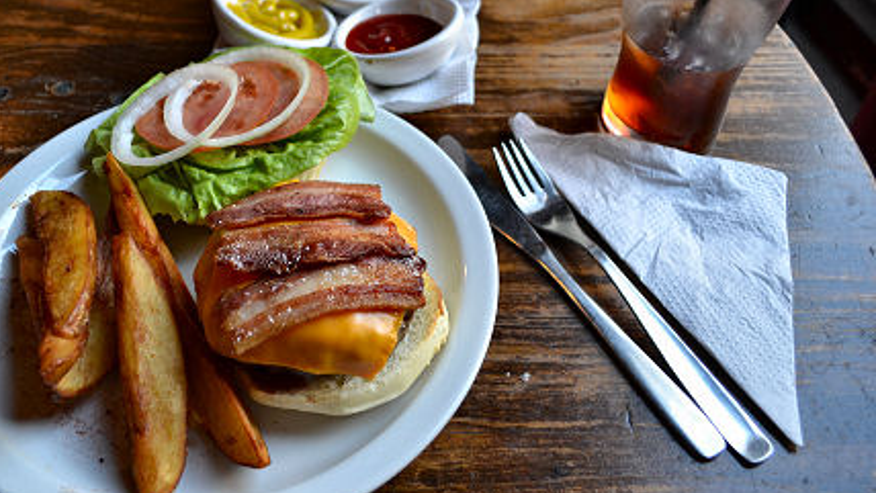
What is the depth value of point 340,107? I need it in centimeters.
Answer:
49.2 cm
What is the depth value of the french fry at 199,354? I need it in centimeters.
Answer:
38.9 cm
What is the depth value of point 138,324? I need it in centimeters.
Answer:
37.1 cm
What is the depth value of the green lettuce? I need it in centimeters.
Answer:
48.3 cm
